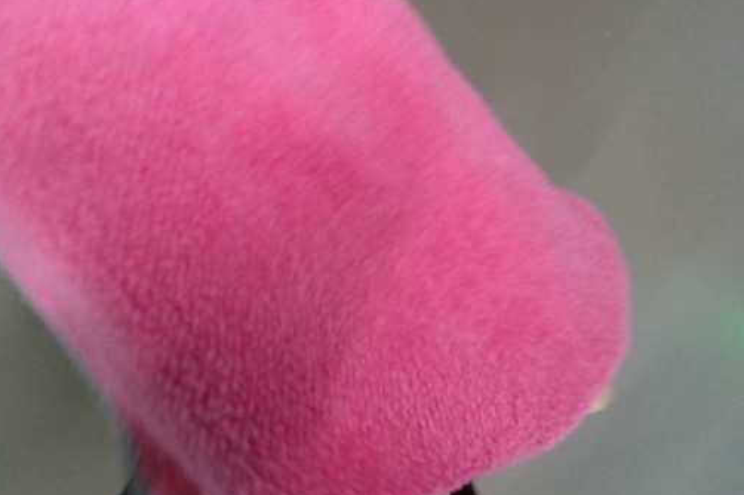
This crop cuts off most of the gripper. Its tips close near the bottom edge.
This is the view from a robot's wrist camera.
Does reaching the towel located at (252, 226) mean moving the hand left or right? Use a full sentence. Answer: In this image, the towel located at (252, 226) sits on the gripper's left.
